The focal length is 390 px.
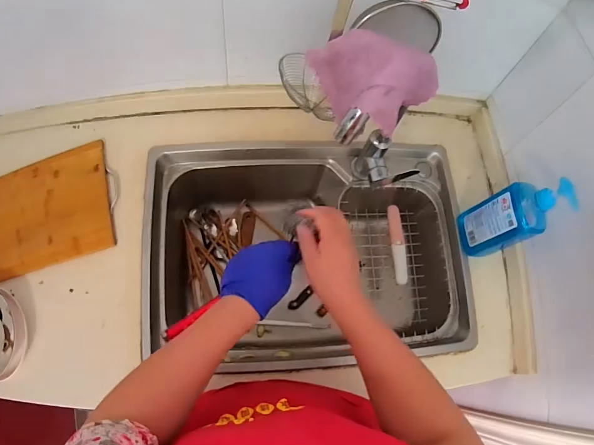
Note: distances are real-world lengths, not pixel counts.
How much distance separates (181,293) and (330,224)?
434 millimetres

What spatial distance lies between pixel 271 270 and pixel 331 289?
75 mm

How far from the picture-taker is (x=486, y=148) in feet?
2.567

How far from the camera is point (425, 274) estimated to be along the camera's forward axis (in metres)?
0.781

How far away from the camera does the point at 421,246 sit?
797mm

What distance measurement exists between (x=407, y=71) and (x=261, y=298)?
11.93 inches

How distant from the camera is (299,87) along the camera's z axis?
0.524 m

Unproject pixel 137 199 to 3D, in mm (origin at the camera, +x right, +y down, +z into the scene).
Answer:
(-298, -45, 681)

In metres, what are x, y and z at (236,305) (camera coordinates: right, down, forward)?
(-0.067, 0.092, 0.419)

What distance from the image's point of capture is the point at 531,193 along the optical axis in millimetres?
568

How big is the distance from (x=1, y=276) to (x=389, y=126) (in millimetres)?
732

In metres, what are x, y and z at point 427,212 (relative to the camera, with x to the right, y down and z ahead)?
(0.276, -0.024, 0.786)

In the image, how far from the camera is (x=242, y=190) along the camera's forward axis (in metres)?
0.897

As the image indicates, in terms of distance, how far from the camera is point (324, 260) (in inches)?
17.82

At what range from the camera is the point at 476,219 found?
2.196 ft

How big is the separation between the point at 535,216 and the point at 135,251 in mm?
702

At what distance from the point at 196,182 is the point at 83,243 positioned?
32.4 centimetres

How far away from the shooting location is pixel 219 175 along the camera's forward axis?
35.03 inches
